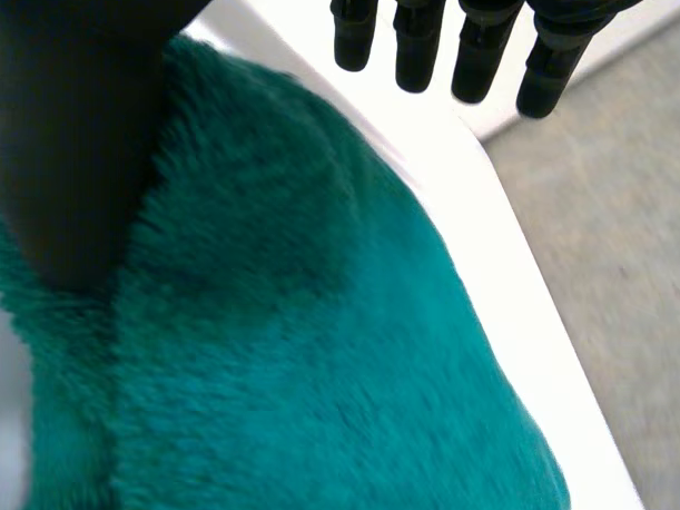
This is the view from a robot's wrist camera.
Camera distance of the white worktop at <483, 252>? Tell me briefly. Relative to the camera, the white worktop at <483, 252> sits at a depth of 18.4 in.
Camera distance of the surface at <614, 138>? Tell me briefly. Relative to the camera, the surface at <614, 138> sits at a depth of 27.1 in.
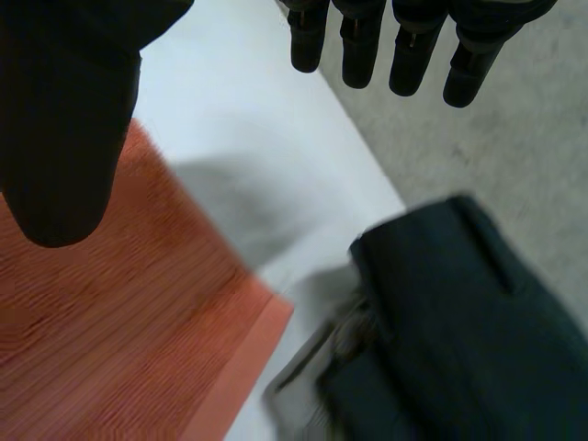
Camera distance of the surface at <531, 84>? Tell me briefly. Relative to the camera, the surface at <531, 84> sits at a depth of 18.2 in.
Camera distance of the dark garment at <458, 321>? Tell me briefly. Relative to the camera, the dark garment at <458, 321> sits at a depth of 6.3 in.
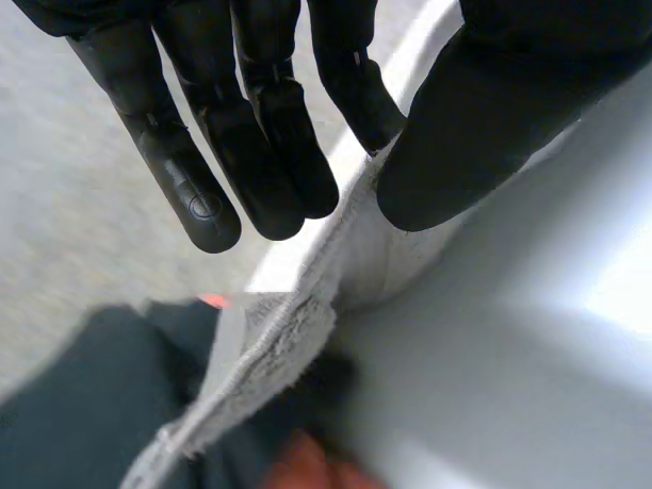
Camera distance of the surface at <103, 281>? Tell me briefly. Relative to the camera, the surface at <103, 281> sits at a depth of 22.5 in.
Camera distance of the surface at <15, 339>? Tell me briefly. Relative to the camera, the surface at <15, 339> sits at a depth of 21.0 in.
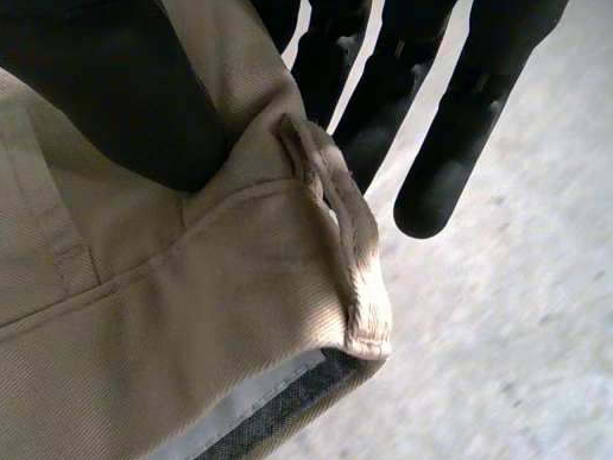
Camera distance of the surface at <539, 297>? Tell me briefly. Relative to the camera, the surface at <539, 297> sits at a depth of 30.9 in.
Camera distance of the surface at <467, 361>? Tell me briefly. Relative to the camera, the surface at <467, 361> sits at a depth of 28.8 in.
